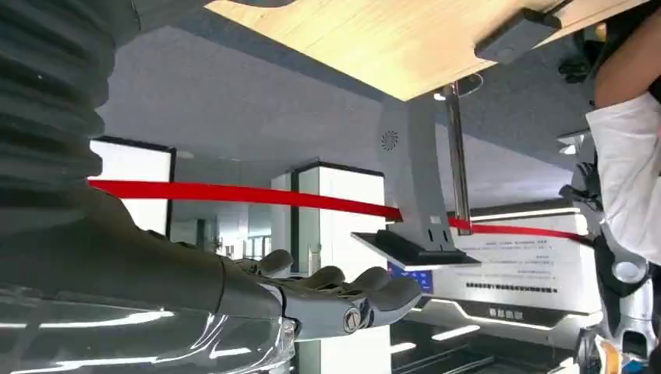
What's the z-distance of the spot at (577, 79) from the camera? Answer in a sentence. In this image, the depth of the spot at (577, 79) is roughly 1.778 m.
